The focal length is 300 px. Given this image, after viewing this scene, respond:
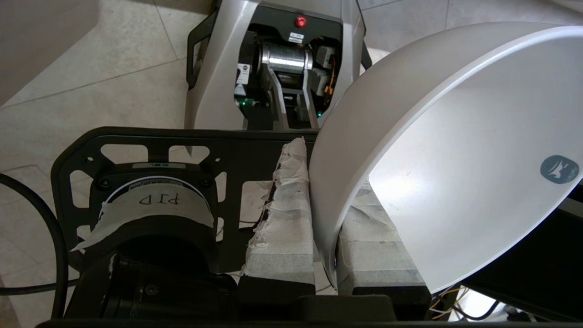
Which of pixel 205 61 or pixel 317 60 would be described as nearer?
pixel 205 61

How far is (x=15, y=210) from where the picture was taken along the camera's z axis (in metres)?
1.145

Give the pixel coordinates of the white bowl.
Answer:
[456,150]

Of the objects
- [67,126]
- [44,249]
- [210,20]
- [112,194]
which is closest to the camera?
[112,194]

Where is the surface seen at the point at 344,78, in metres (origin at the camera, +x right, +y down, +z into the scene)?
(0.174, -0.294, 0.969)

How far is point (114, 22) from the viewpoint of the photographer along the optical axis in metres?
0.894

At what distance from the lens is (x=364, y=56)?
0.979 meters

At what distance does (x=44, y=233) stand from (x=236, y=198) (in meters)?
1.396

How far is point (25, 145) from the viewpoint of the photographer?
1013 millimetres

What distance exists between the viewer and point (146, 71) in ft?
3.269

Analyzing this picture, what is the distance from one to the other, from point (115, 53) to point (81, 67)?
0.113 metres

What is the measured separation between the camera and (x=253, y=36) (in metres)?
0.843

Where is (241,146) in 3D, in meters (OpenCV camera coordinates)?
(-0.045, -0.019, 0.269)

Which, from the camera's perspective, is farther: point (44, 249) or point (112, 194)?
point (44, 249)

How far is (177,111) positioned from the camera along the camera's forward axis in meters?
1.107

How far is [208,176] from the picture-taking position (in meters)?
0.259

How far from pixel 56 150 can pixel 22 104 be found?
0.584 ft

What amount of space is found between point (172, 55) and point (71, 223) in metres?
0.890
